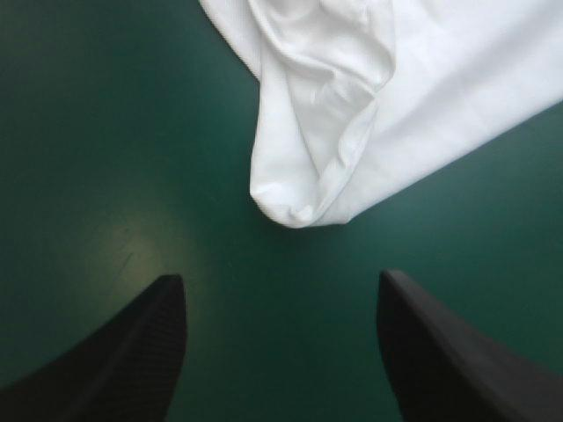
Distance from pixel [513, 218] to pixel [256, 94] (centimetres)?
~15.3 centimeters

Compute the depth of pixel [310, 162] in camera coordinates. (Unit: centimetres)
~23.5 centimeters

how far away is pixel [552, 216] from pixel [521, 27]
(Unit: centimetres)
~10.0 centimeters

Looking at this photo, what's the depth of pixel [521, 27] (centimetres)?
~22.5 centimeters

Pixel [552, 216] vs pixel [102, 367], which is nearer the lens?
pixel [102, 367]

Judging from the image, how far is pixel [310, 162] from pixel [102, 367] (centimetres)?
~17.3 centimeters

quick q: pixel [513, 218] under 33 centimeters from the cam?
yes

I'd like the distance from the camera to pixel [256, 94]. (Unit: centimetres)
~23.7 centimeters

